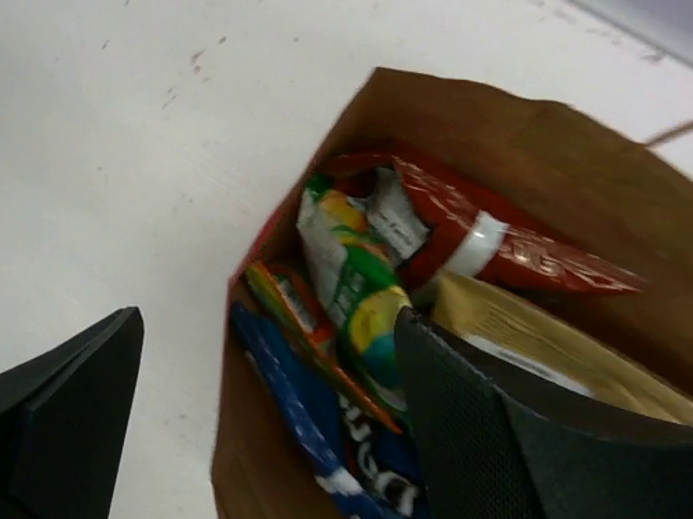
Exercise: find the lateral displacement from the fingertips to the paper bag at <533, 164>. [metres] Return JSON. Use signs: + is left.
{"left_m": -0.125}
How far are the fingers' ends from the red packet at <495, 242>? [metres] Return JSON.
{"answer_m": 0.160}
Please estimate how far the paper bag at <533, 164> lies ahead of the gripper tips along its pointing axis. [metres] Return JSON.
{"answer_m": 0.108}
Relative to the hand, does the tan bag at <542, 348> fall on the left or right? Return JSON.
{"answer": "right"}
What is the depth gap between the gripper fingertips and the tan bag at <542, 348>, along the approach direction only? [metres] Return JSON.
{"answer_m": 0.033}
